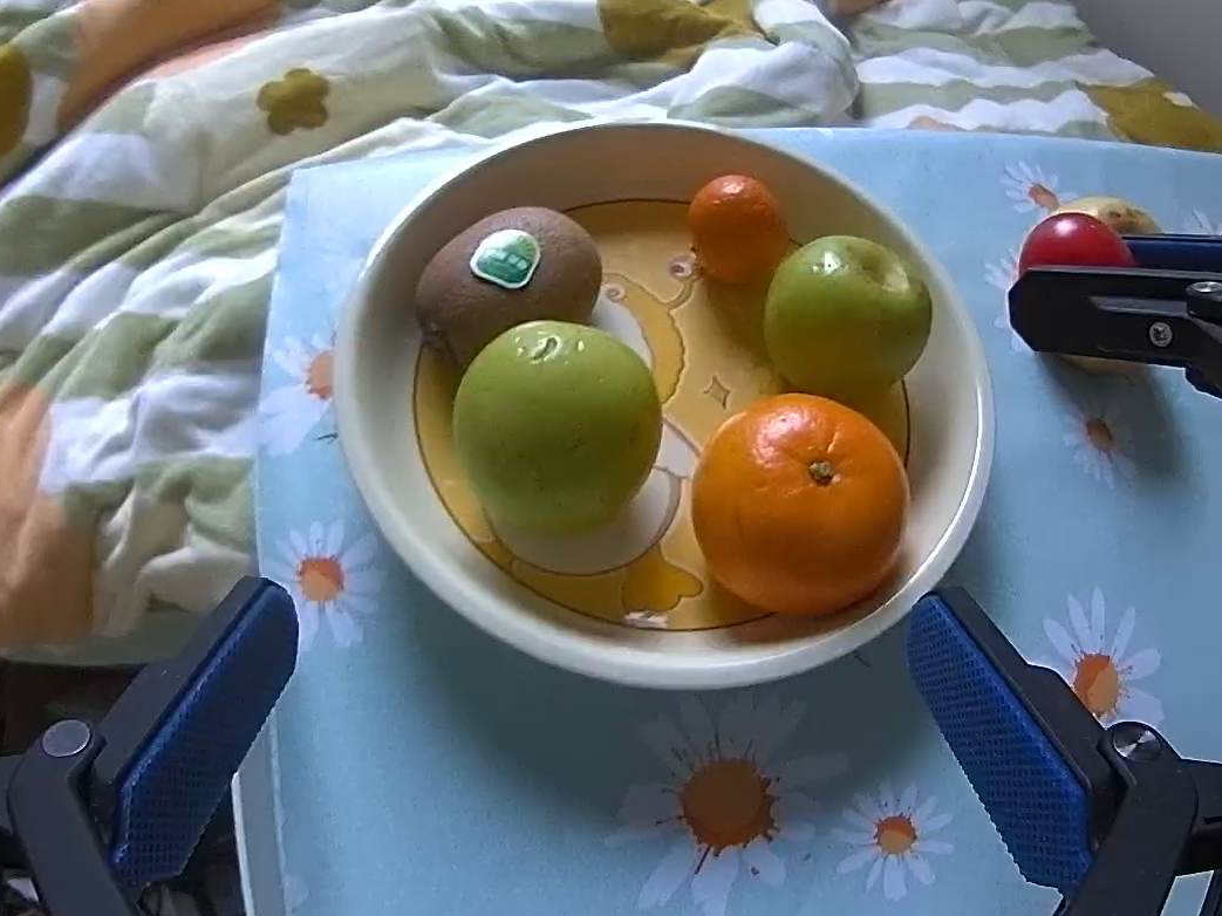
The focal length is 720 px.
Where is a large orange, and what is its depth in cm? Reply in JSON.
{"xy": [801, 490], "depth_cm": 16.2}
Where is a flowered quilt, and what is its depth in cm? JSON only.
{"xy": [86, 342], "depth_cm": 44.7}
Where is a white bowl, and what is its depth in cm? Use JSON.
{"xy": [607, 606], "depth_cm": 18.9}
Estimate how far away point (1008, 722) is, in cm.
7.5
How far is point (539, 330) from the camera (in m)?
0.18
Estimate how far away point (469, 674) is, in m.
0.18
